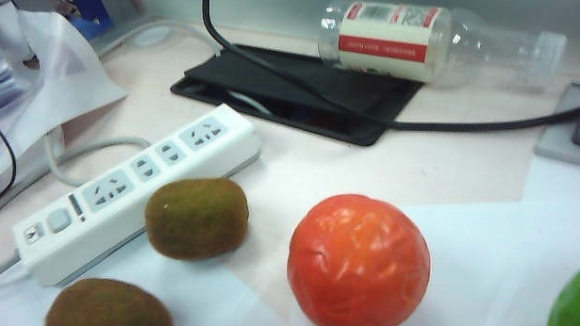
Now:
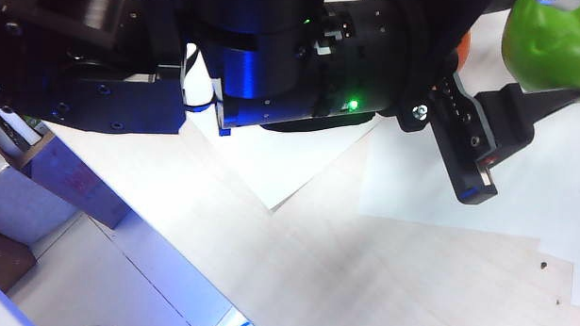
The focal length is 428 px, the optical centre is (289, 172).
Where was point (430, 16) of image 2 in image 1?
out of view
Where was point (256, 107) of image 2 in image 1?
out of view
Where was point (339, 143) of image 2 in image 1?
out of view
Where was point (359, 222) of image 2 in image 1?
out of view
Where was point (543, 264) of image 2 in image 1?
out of view
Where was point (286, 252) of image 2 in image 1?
out of view
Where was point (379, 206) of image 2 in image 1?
out of view
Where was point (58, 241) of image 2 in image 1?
out of view
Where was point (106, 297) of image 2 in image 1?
out of view
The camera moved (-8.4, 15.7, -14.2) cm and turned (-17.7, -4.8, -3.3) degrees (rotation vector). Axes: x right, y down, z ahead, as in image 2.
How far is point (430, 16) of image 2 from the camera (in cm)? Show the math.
Match in image 1: out of view, so can't triangulate
Depth: about 20.0 cm
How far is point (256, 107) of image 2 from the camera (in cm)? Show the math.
Match in image 1: out of view, so can't triangulate
Depth: about 19.9 cm
